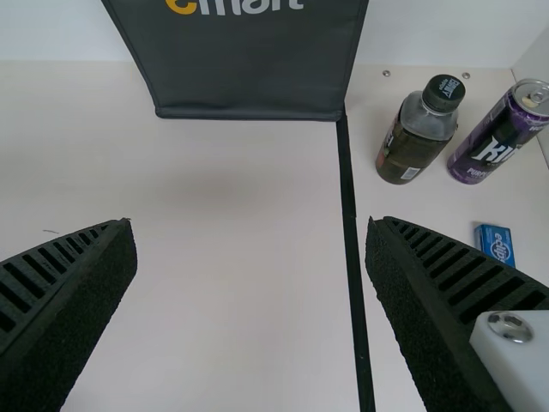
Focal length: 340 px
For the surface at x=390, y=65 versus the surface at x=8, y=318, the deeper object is the surface at x=390, y=65.
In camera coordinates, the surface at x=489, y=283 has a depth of 3.0 inches.
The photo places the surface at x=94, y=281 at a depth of 3.4 inches.
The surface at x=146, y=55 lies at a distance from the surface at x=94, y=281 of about 16.9 inches.
